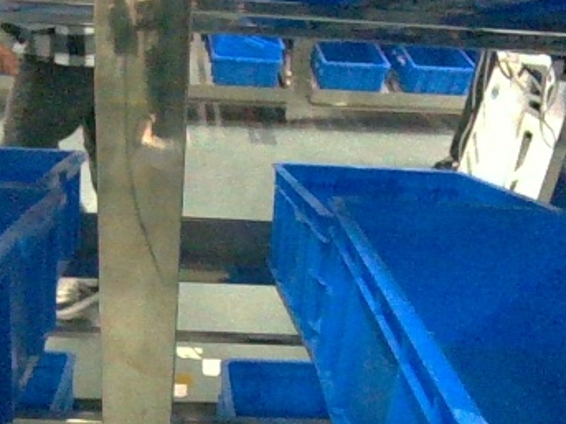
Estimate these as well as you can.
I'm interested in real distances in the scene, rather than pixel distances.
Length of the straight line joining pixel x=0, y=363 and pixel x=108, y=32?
Close to 0.322 meters.
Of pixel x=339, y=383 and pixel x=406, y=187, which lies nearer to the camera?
Pixel x=339, y=383, it seems.
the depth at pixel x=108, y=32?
Pixel x=108, y=32 sits about 0.270 meters away.
